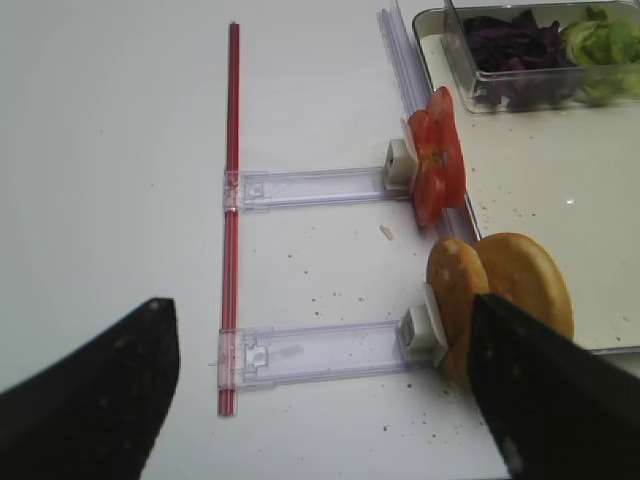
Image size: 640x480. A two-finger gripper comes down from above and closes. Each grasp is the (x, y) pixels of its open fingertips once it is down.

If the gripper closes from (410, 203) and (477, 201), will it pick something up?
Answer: Yes

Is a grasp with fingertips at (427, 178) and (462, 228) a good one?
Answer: No

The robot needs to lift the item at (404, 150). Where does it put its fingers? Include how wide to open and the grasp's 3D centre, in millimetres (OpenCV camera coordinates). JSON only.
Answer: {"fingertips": [[385, 136], [461, 130]], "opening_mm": 60, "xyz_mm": [79, -65, 381]}

